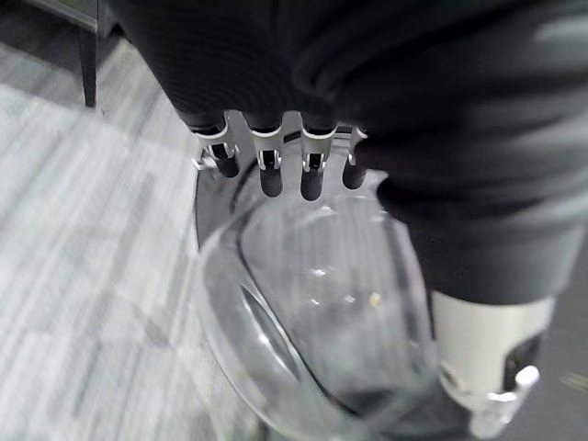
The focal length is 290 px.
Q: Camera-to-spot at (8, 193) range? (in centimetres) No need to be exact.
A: approx. 53 centimeters
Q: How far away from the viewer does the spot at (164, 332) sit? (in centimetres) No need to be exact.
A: approx. 56 centimeters
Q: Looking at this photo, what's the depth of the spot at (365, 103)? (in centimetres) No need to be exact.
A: approx. 6 centimeters
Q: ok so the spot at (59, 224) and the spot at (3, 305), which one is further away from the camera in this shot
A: the spot at (59, 224)
